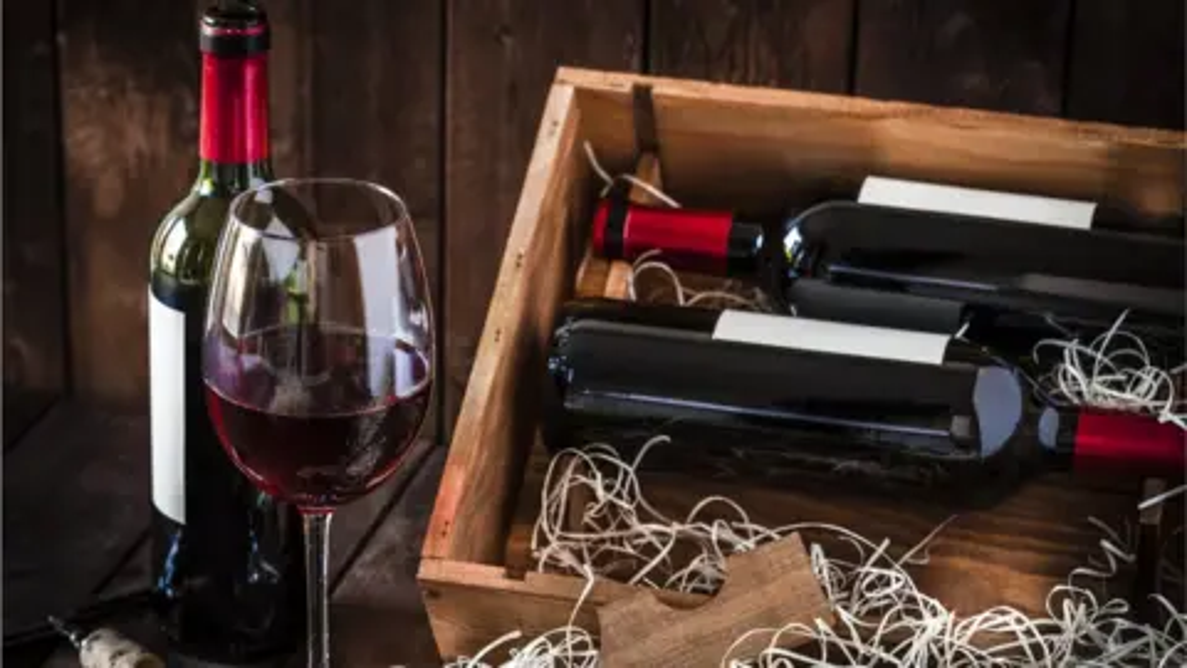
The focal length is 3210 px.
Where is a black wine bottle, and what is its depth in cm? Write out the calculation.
Pixel: (777, 397)
Endpoints: (550, 367), (1020, 421)
Span in pixels = √((1020 − 550)² + (421 − 367)²) = 473 px
Real span ≈ 20.2 cm
Depth = focal length × real span / span in pixels = 3210 × 20.2 / 473 = 137.1 cm
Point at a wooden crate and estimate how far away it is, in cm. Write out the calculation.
Pixel: (753, 181)
Endpoints: (448, 456), (1183, 137)
Span in pixels = √((1183 − 448)² + (456 − 137)²) = 801 px
Real span ≈ 36.8 cm
Depth = focal length × real span / span in pixels = 3210 × 36.8 / 801 = 147.5 cm
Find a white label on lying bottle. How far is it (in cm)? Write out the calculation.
Pixel: (829, 337)
Endpoints: (715, 325), (945, 350)
Span in pixels = √((945 − 715)² + (350 − 325)²) = 231 px
Real span ≈ 9.9 cm
Depth = focal length × real span / span in pixels = 3210 × 9.9 / 231 = 137.6 cm
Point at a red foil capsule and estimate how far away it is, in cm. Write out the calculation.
Pixel: (663, 236)
Endpoints: (594, 226), (728, 243)
Span in pixels = √((728 − 594)² + (243 − 226)²) = 135 px
Real span ≈ 6.2 cm
Depth = focal length × real span / span in pixels = 3210 × 6.2 / 135 = 147.4 cm
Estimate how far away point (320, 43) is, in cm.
165.0
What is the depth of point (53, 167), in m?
1.718
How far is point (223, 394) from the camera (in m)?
1.225
